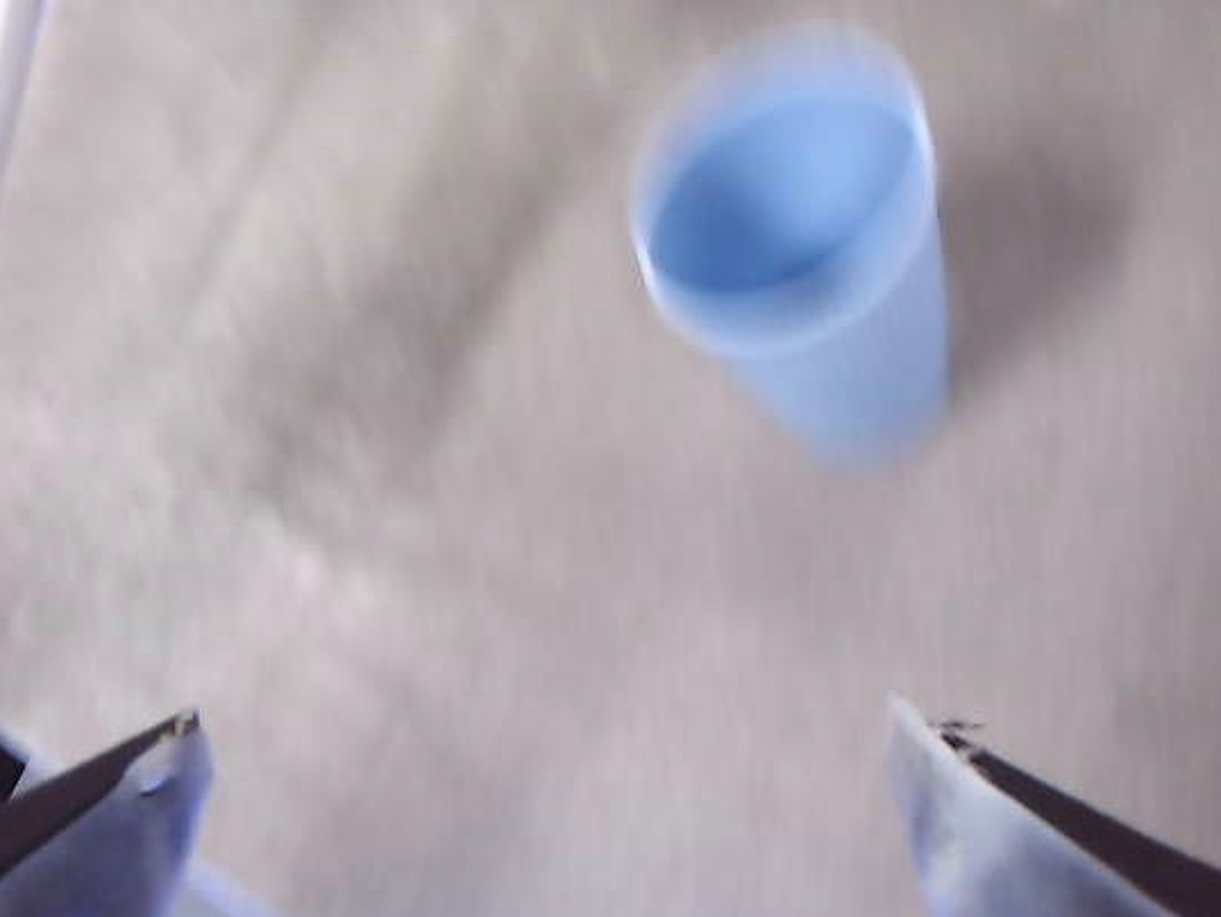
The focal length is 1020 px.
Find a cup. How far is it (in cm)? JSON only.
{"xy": [788, 237], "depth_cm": 34.2}
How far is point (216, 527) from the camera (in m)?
0.52
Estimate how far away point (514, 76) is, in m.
0.53
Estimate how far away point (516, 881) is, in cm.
37.0
